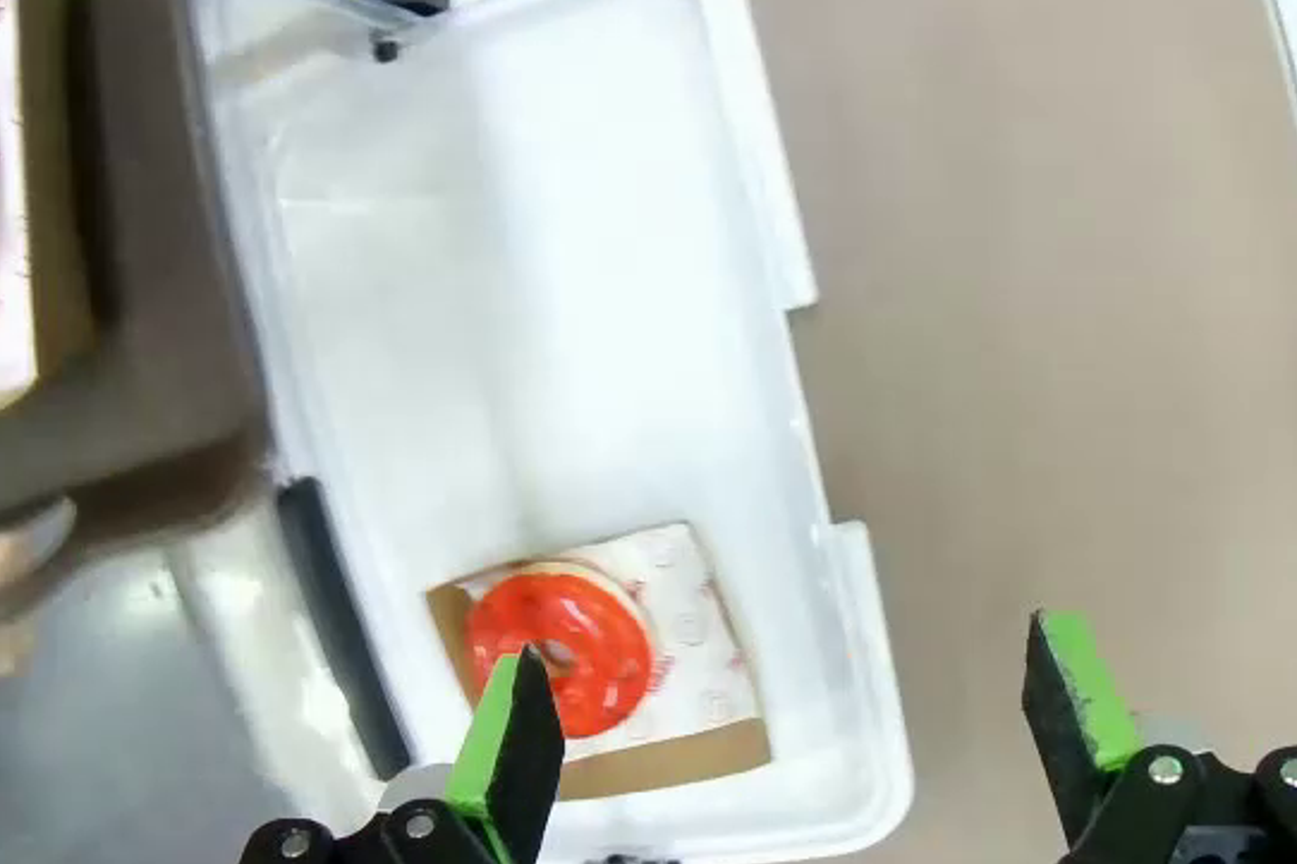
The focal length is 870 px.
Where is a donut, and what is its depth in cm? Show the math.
Location: (561, 606)
Endpoints: (484, 595), (644, 691)
Size in the image = sqrt((644 - 484)^2 + (691 - 595)^2) = 187 px
Real size: about 8.9 cm
Distance from the camera = focal length * real size / size in the image = 870 * 8.9 / 187 = 41.4 cm
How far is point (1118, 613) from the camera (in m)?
0.390
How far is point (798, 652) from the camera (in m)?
0.411
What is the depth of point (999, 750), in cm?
41.2
